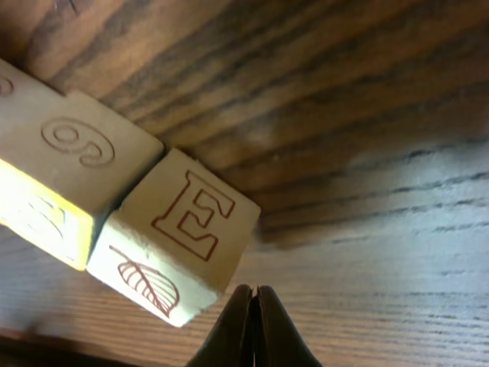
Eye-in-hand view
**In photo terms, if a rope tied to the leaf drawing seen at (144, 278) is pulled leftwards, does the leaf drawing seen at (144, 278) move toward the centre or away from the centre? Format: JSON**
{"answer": "away from the centre"}

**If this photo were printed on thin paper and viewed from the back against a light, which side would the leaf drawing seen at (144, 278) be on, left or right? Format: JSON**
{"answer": "right"}

